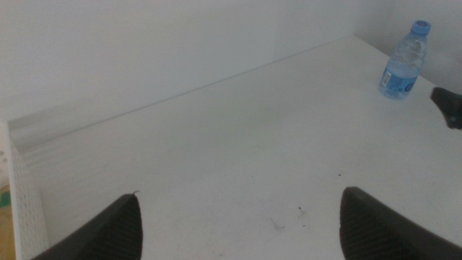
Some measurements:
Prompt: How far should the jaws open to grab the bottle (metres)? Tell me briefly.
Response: The real width of the bottle is roughly 0.063 metres.

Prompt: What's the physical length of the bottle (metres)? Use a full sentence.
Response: The estimate for the length of the bottle is 0.158 metres.

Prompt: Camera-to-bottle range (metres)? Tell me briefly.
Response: The camera is separated from the bottle by 0.635 metres.

